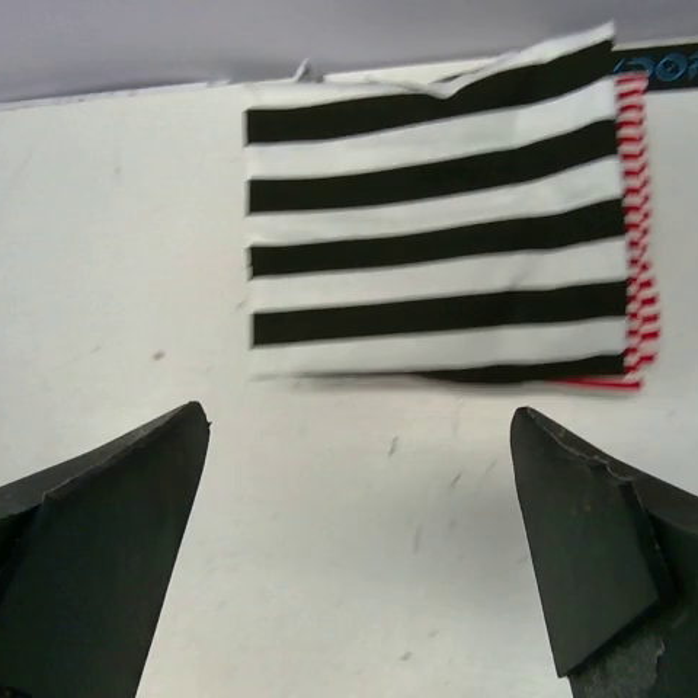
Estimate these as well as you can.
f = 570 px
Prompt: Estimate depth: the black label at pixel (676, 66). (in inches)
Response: 14 inches

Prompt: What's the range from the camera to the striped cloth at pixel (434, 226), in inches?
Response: 12 inches

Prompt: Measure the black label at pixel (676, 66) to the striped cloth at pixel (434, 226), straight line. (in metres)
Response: 0.21 metres

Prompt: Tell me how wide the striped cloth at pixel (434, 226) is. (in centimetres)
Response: 20 centimetres

